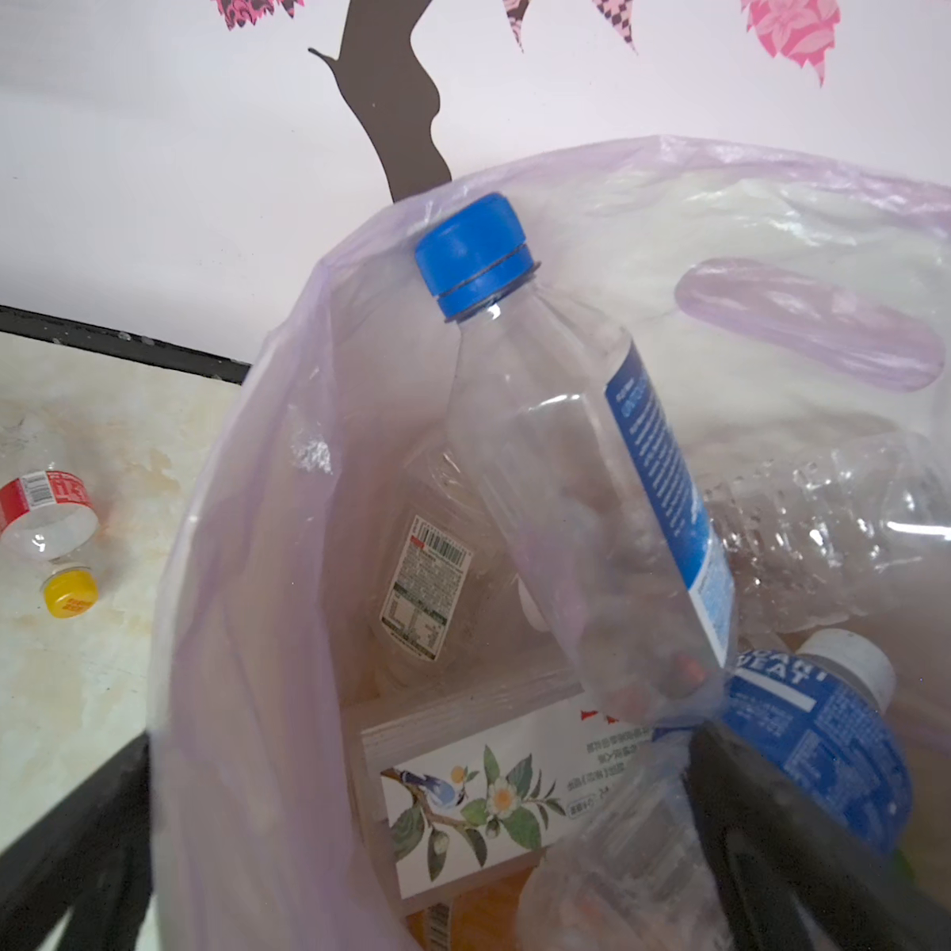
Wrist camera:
Q1. After turning the printed photo 360 degrees, which side of the yellow cap at (72, 592) is the blue cap at (474, 252) on, right or left?
A1. Right.

Q2. If the yellow cap at (72, 592) were moved halfway toward the blue cap at (474, 252), would it then be left of the blue cap at (474, 252) in the camera's view?
A2. Yes.

